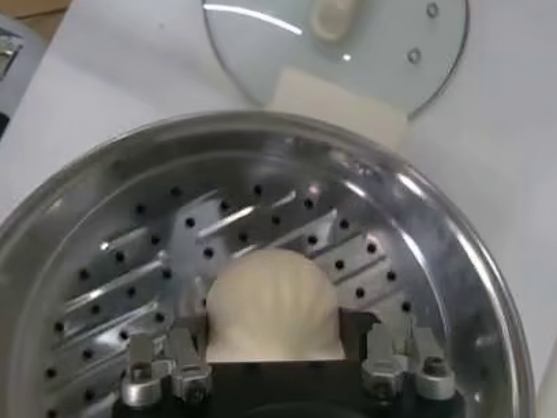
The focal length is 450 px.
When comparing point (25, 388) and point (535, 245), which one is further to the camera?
point (535, 245)

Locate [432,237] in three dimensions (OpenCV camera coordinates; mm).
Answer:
(90, 17, 267)

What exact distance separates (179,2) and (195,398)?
1.393ft

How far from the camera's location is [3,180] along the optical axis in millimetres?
418

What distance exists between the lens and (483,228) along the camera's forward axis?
1.528 feet

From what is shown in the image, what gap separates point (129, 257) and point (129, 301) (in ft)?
0.09

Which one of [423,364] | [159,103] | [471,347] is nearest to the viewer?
[423,364]

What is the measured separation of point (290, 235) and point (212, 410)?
17.2cm

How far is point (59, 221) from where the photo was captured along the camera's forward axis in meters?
0.25

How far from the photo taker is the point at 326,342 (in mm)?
227

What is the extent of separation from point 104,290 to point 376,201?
0.18 meters

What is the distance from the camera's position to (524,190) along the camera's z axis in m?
0.47

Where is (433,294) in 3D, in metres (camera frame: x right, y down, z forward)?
(0.098, 0.054, 0.287)

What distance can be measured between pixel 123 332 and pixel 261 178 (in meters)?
0.13

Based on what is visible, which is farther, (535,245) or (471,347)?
(535,245)

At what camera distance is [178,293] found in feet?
0.95

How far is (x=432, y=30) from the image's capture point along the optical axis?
1.591ft

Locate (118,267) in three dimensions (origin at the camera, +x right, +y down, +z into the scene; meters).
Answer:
(-0.103, 0.037, 0.284)

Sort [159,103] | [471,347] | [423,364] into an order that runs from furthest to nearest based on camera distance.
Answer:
[159,103], [471,347], [423,364]

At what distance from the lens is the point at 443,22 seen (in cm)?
48.7

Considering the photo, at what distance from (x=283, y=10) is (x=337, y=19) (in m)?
0.07

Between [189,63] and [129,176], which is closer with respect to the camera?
[129,176]

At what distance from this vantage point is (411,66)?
18.86 inches
